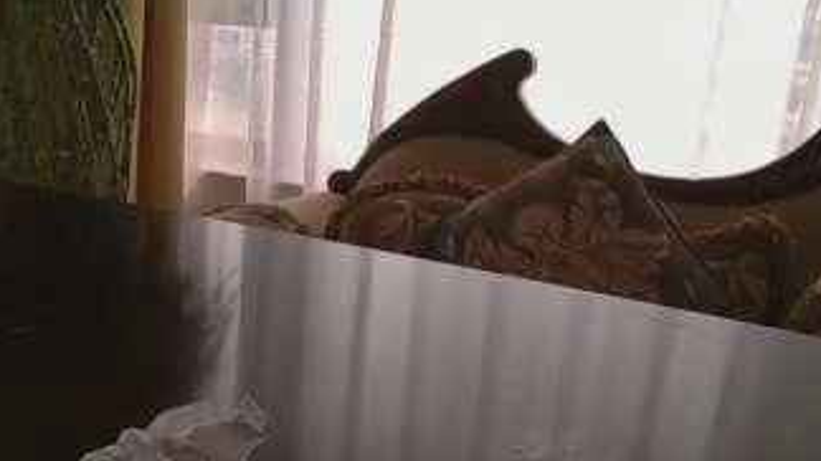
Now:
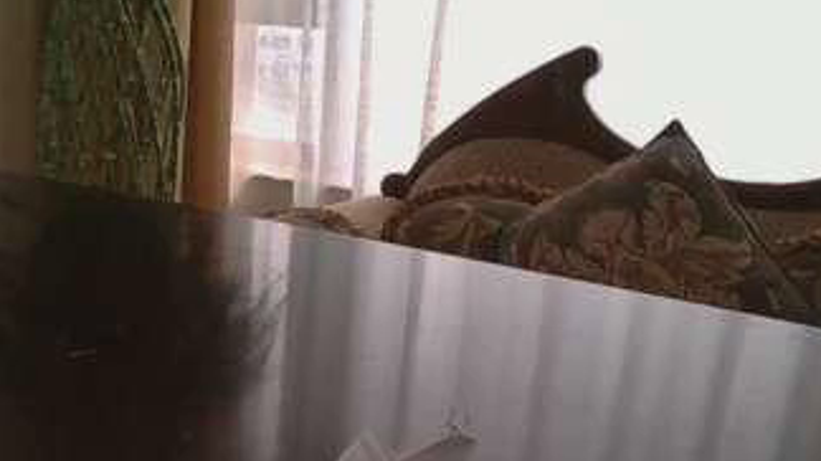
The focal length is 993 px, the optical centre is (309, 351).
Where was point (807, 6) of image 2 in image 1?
[732, 10]
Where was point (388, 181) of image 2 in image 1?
[335, 177]
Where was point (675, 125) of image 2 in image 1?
[599, 124]
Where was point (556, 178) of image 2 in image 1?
[491, 175]
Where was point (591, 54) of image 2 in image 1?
[526, 56]
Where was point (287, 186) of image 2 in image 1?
[240, 182]
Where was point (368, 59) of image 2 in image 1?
[317, 59]
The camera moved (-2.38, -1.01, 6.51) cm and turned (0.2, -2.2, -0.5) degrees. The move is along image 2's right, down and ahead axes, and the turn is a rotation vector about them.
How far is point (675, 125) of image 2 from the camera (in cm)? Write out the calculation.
Same point in image 1: (599, 124)
Lens distortion: small
Without the rotation = (599, 124) rotated by (-0.2, 2.2, 0.5) degrees = (643, 128)
Shift in x = 643 − 675 = -32 px
Pixels from centre = 643 − 309 = 334 px
Depth = (focal length × move right − pixels from centre × move ahead) / shift = (993 × (-2.38) − 334 × 6.51) / (-32) = (-2363.34 − 2174.34) / (-32) = -4537.68 / (-32) = 141.8 cm
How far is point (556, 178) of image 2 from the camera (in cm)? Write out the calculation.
Same point in image 1: (491, 175)
Lens distortion: small
Without the rotation = (491, 175) rotated by (-0.2, 2.2, 0.5) degrees = (532, 179)
Shift in x = 532 − 556 = -24 px
Pixels from centre = 532 − 309 = 223 px
Depth = (focal length × move right − pixels from centre × move ahead) / shift = (993 × (-2.38) − 223 × 6.51) / (-24) = (-2363.34 − 1451.73) / (-24) = -3815.07 / (-24) = 159.0 cm
